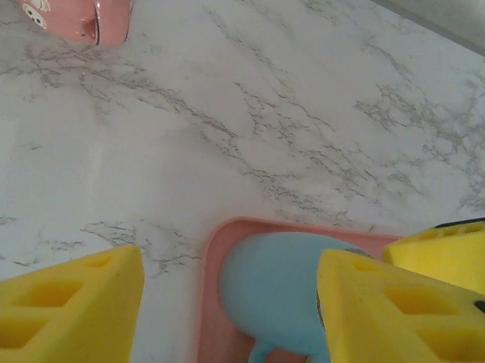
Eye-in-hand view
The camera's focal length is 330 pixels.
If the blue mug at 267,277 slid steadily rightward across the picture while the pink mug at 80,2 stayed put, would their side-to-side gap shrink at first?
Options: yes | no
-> no
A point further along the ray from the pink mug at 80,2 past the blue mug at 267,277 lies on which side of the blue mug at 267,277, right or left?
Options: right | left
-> right
